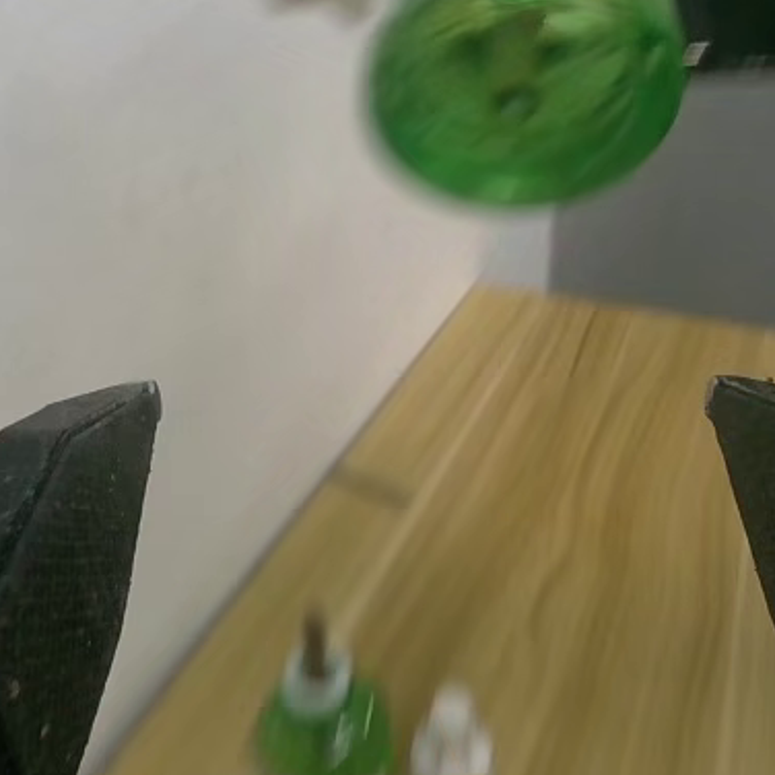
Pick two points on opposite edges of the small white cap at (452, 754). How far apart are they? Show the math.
True span ≈ 2.9 cm
Edges: (411, 754), (493, 754)
Apparent span = 493 - 411 = 82 px
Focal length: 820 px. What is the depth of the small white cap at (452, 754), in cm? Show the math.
Depth = focal length · true span / apparent span = 820 · 2.9 / 82 = 29.0 cm
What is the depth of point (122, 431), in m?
0.088
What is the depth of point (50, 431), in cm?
7.9
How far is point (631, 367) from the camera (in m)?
0.513
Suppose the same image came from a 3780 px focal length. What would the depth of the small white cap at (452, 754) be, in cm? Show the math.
Depth = focal length · true span / apparent span = 3780 · 2.9 / 82 = 133.7 cm
